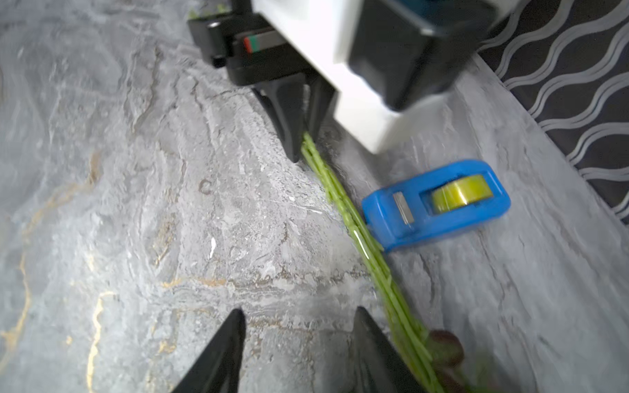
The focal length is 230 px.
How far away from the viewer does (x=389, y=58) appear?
71 millimetres

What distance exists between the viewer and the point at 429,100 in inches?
3.23

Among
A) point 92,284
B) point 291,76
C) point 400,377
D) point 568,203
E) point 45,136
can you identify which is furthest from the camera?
point 568,203

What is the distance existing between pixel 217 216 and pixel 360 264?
5.14 inches

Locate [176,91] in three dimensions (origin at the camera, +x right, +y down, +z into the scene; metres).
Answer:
(-0.142, -0.101, 0.228)

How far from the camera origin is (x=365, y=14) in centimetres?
7.1

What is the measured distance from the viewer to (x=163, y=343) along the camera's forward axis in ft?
0.501

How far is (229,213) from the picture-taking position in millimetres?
197

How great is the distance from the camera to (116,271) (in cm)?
16.0

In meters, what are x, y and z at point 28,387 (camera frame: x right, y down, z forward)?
(-0.168, 0.105, 0.128)

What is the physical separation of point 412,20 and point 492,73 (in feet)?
1.467

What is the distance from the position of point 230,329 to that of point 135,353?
123 millimetres

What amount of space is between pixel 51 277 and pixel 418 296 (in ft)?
0.918

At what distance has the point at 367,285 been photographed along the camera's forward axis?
20.5cm

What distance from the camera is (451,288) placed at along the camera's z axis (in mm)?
226

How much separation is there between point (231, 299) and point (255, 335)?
0.030 meters

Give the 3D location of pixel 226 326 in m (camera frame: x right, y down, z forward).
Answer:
(-0.031, 0.043, 0.081)

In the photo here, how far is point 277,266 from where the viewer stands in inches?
7.53

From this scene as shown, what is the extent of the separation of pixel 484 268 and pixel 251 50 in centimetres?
27.4

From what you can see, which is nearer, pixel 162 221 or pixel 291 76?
pixel 291 76

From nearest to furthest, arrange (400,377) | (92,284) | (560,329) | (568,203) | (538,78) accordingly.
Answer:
(400,377), (92,284), (560,329), (568,203), (538,78)

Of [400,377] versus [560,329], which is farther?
[560,329]

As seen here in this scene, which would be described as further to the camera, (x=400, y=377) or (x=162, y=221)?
(x=162, y=221)
